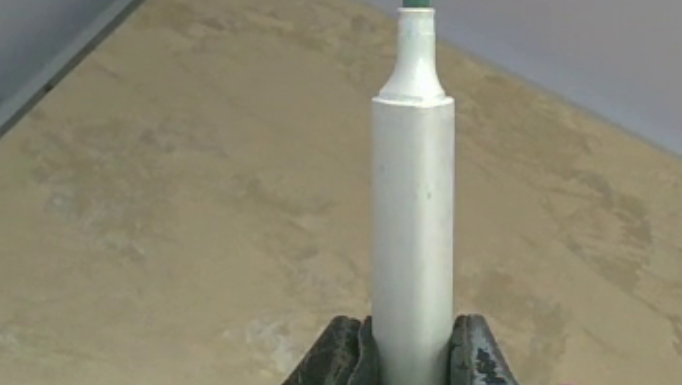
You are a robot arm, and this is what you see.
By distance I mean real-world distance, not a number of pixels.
The estimated distance from the point at (482, 360) to the point at (261, 14) is 61.7 centimeters.
The direct distance between the point at (103, 345) and the point at (149, 183) works out to 12.0 centimeters.
Relative to the camera, the point at (261, 14) sits at a depth of 70.1 centimeters.
The depth of the point at (103, 345) is 48.9 centimeters.
The point at (482, 360) appears at a camera distance of 11.4 centimeters.
The picture puts the point at (313, 272) at a depth of 55.3 centimeters.
Comparing how far the point at (636, 120) and the point at (54, 332) are from the camera, the farther is the point at (636, 120).
By my estimate, the point at (149, 183) is 56.6 centimeters from the camera.
